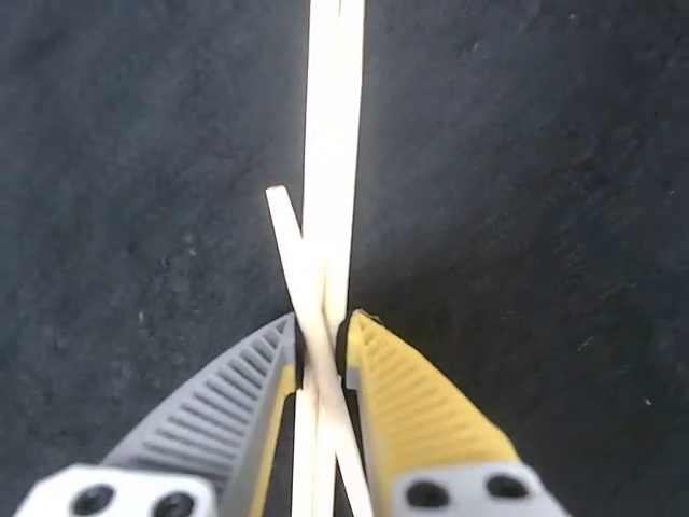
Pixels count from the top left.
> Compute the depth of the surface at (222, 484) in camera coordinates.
7.9 centimeters
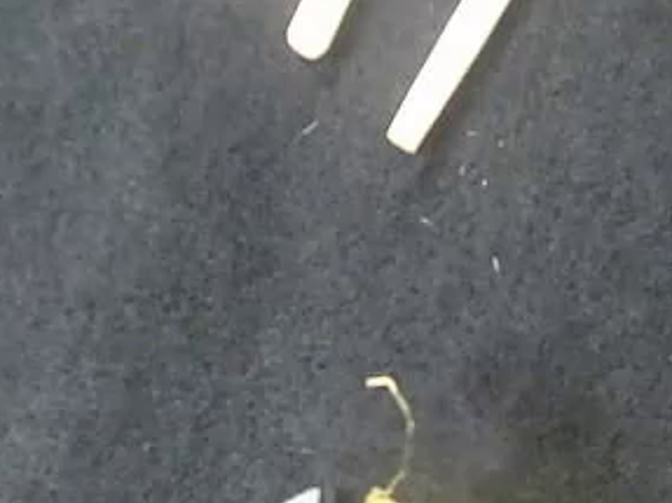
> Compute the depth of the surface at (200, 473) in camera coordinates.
14.0 centimeters
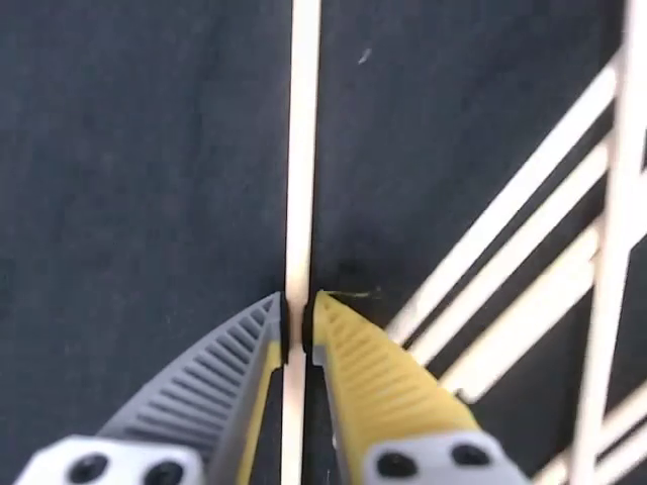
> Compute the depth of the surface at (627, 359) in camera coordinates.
13.5 centimeters
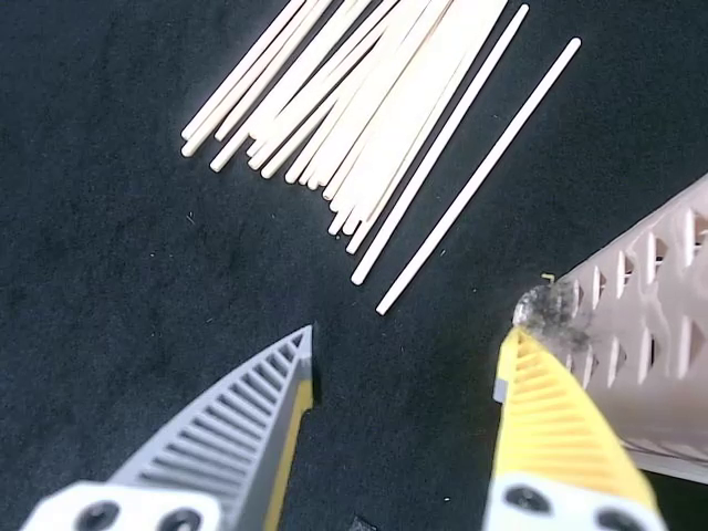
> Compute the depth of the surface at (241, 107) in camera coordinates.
26.9 centimeters
